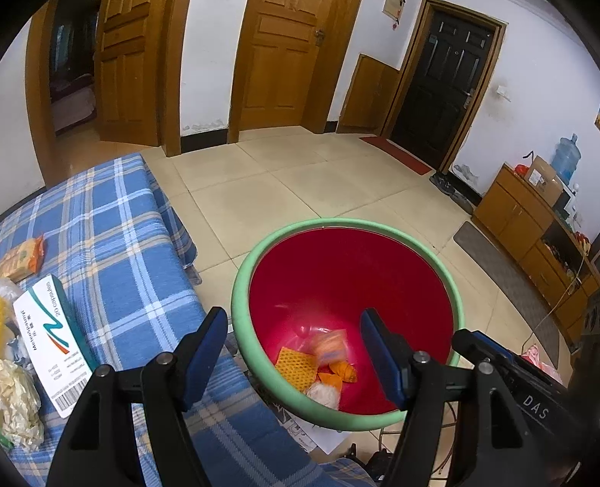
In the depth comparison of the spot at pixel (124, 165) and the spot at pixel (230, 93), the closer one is the spot at pixel (124, 165).
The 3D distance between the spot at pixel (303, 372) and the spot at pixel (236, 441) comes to 28 cm.
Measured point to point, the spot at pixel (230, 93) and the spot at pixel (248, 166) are 55 cm apart.
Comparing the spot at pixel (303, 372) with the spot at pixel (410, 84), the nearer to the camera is the spot at pixel (303, 372).
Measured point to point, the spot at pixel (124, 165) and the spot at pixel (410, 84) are 293 cm apart.
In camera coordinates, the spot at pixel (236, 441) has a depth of 10 cm.
